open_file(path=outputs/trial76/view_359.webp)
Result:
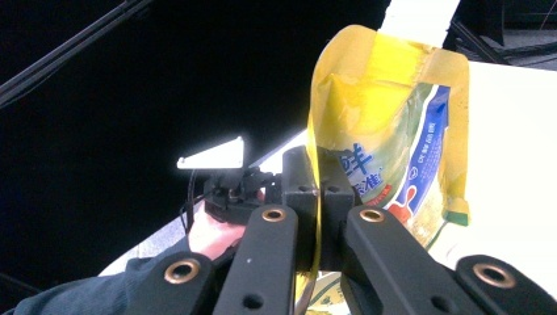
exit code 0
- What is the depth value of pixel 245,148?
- 360 mm
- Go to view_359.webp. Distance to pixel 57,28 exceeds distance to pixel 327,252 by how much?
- 755 mm
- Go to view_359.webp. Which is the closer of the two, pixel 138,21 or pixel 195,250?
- pixel 195,250
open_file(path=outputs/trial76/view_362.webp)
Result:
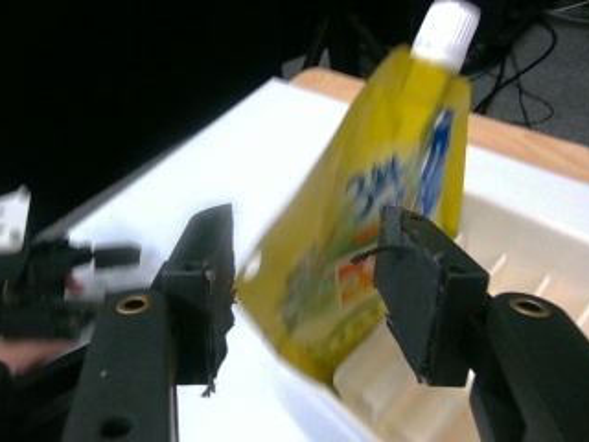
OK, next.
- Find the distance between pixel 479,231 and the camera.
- 266 mm
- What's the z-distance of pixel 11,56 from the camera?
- 870 mm
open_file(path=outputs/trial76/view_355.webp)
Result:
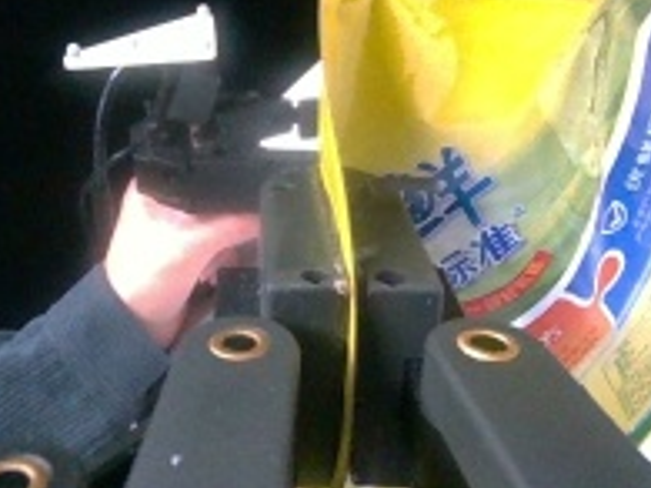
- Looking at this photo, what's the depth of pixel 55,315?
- 388 mm
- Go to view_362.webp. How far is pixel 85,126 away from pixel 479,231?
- 1098 mm
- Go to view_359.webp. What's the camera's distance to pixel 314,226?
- 84 mm
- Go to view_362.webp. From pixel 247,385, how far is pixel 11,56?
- 980 mm
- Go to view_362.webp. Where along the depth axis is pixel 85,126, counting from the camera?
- 1067 mm
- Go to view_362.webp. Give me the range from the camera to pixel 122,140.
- 1170 mm
